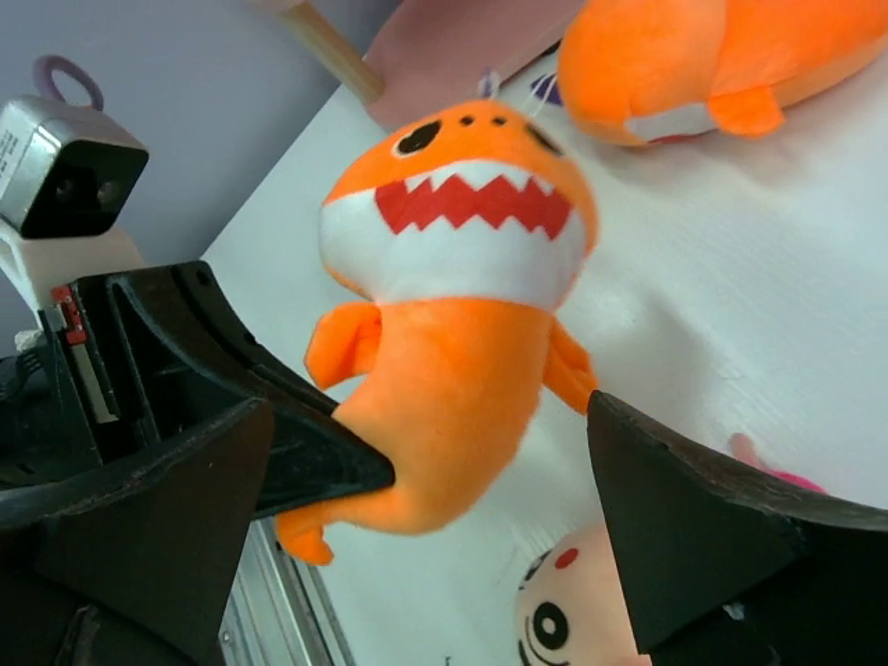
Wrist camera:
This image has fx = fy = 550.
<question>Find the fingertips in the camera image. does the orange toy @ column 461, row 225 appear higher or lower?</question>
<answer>higher</answer>
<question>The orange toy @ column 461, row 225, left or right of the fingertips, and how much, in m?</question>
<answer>0.010 right</answer>
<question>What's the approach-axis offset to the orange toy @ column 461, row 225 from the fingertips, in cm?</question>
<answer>6.6</answer>
